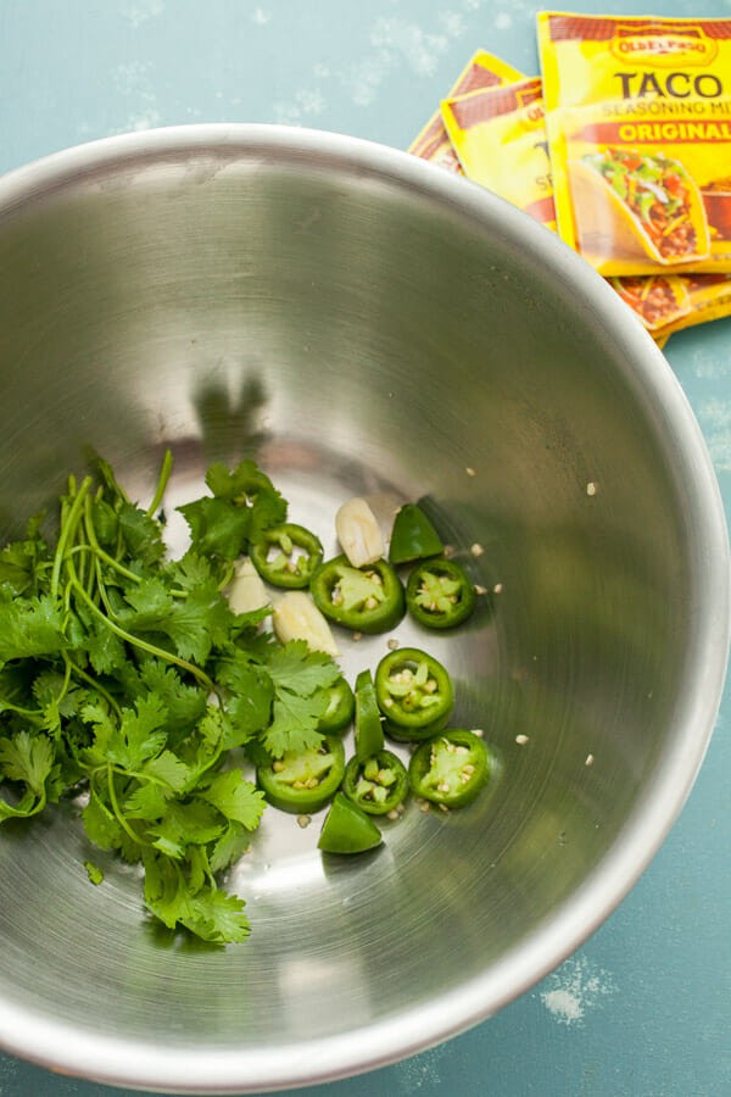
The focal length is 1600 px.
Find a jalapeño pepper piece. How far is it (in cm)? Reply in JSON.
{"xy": [358, 595], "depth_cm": 53.8}
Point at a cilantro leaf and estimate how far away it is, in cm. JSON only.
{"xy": [297, 697], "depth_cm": 50.1}
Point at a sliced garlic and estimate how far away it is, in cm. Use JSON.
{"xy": [358, 533], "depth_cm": 54.3}
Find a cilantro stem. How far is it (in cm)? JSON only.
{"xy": [144, 642], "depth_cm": 48.5}
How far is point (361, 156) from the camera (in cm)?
48.2
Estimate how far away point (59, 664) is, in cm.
49.0
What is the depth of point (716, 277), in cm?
57.6
